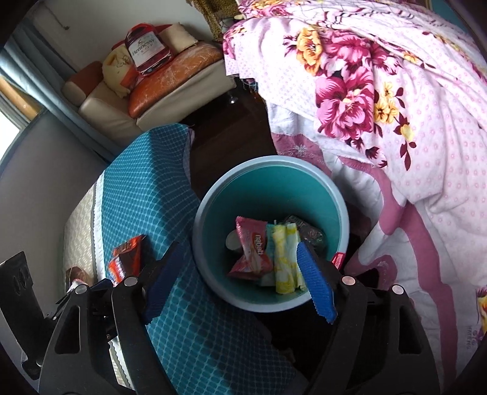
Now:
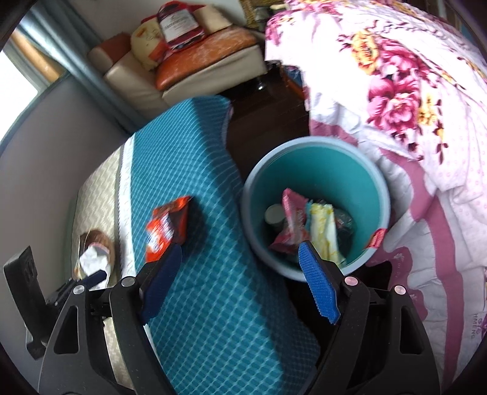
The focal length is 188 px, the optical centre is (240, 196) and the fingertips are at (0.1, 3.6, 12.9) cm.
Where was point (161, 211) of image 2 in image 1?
[119, 250]
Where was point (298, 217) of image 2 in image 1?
[256, 243]
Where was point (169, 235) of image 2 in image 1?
[122, 275]
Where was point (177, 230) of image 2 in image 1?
[130, 269]
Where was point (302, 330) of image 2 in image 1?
[270, 353]
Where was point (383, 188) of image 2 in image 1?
[341, 203]
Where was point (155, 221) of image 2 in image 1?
[113, 262]
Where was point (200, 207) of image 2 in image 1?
[151, 245]
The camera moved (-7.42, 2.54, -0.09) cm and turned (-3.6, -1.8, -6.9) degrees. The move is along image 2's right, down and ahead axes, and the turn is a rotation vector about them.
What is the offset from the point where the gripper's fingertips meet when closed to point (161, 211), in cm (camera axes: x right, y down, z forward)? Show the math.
In image 1: (119, 250)
Lens distortion: too large to triangulate
Depth ≈ 24.4 cm
Right of the camera ≈ -11.0 cm
Down from the camera ≈ 2.1 cm
Offset = (right, down, depth) − fingertips = (-11.0, 2.1, 24.4) − (0.1, 3.6, 12.9) = (-11.1, -1.5, 11.5) cm
Is that point where the fingertips would close? no
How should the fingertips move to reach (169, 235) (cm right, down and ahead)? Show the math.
In image 1: (122, 275)
Lens distortion: too large to triangulate
Depth ≈ 20.3 cm
Right of the camera ≈ -8.2 cm
Down from the camera ≈ 4.6 cm
Offset = (right, down, depth) − fingertips = (-8.2, 4.6, 20.3) − (0.1, 3.6, 12.9) = (-8.3, 1.0, 7.4) cm
Is that point where the fingertips would close? no
